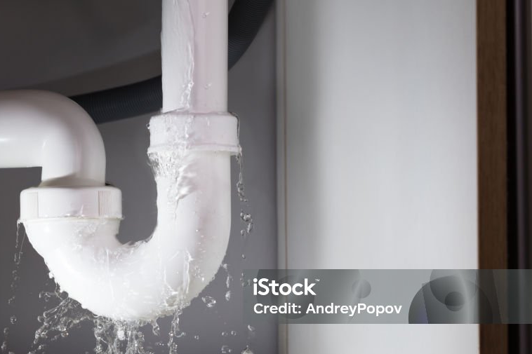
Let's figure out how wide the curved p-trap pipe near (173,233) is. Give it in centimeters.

My estimate is 13.5 cm.

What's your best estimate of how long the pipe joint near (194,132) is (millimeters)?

I'd put the pipe joint near (194,132) at 52 mm.

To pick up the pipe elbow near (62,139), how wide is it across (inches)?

Somewhere near 1.7 in.

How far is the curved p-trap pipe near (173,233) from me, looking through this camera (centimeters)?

I'd say 51.5 cm.

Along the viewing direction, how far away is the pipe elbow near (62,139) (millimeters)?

Its depth is about 532 mm.

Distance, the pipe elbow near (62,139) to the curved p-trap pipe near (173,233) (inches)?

3.6 in or so.

